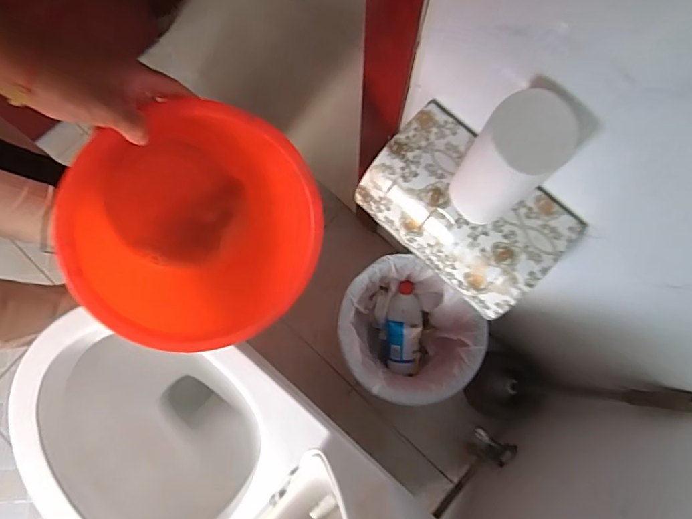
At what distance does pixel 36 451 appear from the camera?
66.8cm

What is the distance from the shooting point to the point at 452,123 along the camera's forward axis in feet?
1.57

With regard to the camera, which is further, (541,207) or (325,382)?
(325,382)

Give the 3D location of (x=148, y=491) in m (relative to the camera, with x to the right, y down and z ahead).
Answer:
(-0.332, 0.389, 0.778)

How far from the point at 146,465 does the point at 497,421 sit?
28.25 inches

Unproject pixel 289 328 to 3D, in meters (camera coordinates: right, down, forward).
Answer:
(-0.130, 0.160, 1.074)

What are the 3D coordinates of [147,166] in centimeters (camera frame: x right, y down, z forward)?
(-27.8, -13.1, 65.0)

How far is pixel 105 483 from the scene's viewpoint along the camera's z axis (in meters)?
0.78

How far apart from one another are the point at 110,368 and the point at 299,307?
408mm

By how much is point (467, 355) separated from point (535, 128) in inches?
22.80

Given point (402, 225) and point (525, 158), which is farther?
point (402, 225)

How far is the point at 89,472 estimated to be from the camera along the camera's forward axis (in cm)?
78.6

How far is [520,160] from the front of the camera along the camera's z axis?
33.1cm

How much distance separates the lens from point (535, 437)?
0.98 metres

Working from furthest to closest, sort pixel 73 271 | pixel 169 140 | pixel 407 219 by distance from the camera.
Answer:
pixel 169 140 → pixel 407 219 → pixel 73 271

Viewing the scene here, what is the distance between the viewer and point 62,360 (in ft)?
2.28

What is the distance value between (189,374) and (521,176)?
2.410 feet

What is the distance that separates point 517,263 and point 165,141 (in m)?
0.49

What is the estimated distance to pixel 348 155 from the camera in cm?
113.0

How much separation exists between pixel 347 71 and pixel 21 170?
2.757 ft

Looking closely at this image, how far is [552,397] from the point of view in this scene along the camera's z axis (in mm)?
1007

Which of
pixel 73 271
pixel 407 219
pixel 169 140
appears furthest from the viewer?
pixel 169 140
